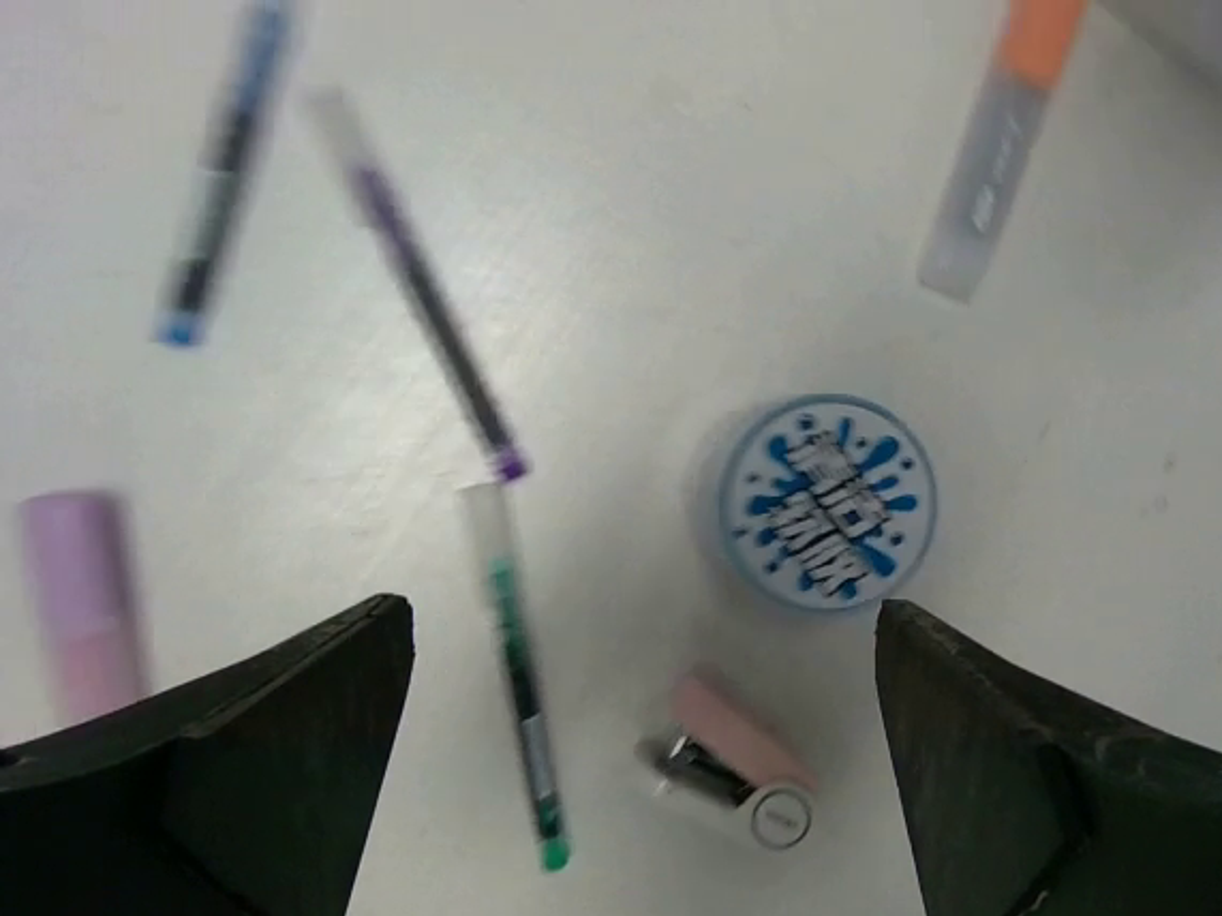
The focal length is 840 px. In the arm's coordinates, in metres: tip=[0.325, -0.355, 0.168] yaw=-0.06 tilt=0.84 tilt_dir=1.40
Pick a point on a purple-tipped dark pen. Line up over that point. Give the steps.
Purple-tipped dark pen: at (334, 112)
Where the gripper would land: (604, 546)
Error right in the picture ≈ -0.089 m
Error up in the picture ≈ 0.146 m
Picture right, in the arm's axes = (cos(yaw), sin(yaw)) = (cos(-0.06), sin(-0.06)) = (0.998, -0.060)
Picture up, in the arm's axes = (-sin(yaw), cos(yaw)) = (0.060, 0.998)
Move = error right × picture right + error up × picture up = -0.089 × (0.998, -0.060) + 0.146 × (0.060, 0.998) = (-0.080, 0.151) m
New position = tip + move = (0.325, -0.355) + (-0.080, 0.151) = (0.245, -0.204) m
Length of the move = √((-0.080)² + 0.151²) = 0.171 m
Already lined up (within 0.02 m)? 0.171 ≥ 0.02, so no
